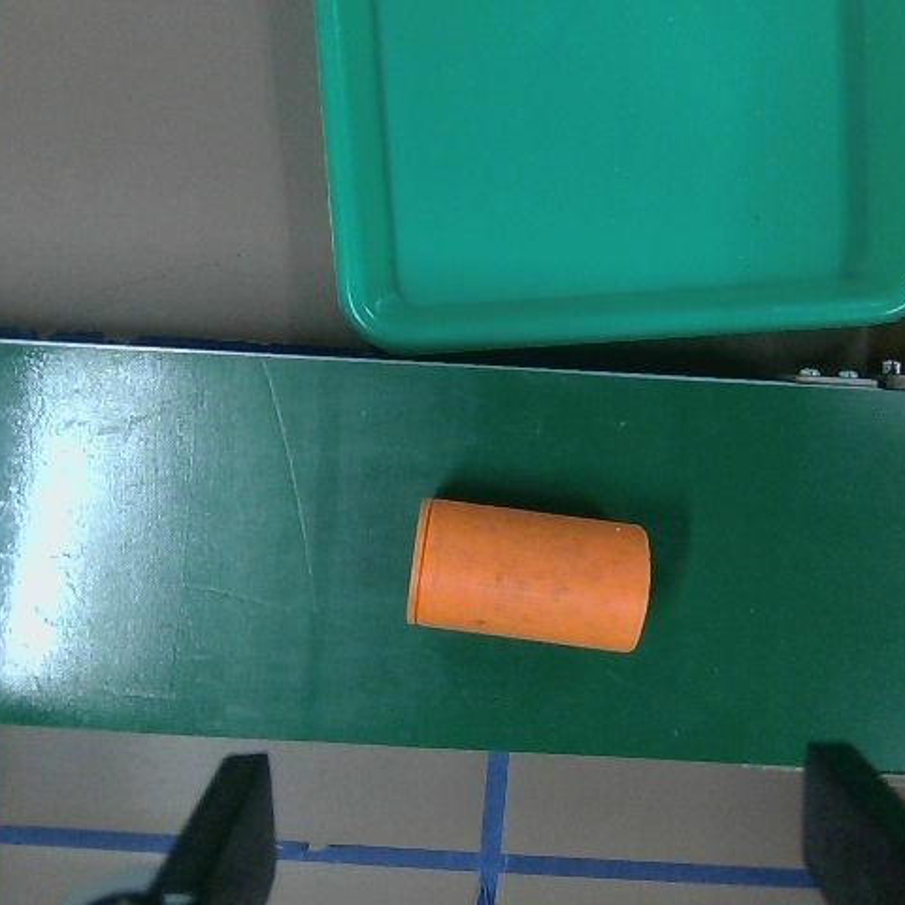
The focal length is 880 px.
How far is the green tray at (562, 170) displaced sideways from the gripper fingers? [inches] A rough figure will do.
Right: 1 inch
Up or down from the gripper's aim in the wrist cam: how far to the green tray at (562, 170)? [inches] A rough figure will do.
Up: 6 inches
If the hand keeps moving straight where it points, how far until the fingertips are level with the orange cylinder? [inches] A rough figure will do.
About 6 inches
Compute the distance along the gripper's forward axis from the finger tips to the green tray at (562, 170). [inches] A rough figure will do.
About 9 inches
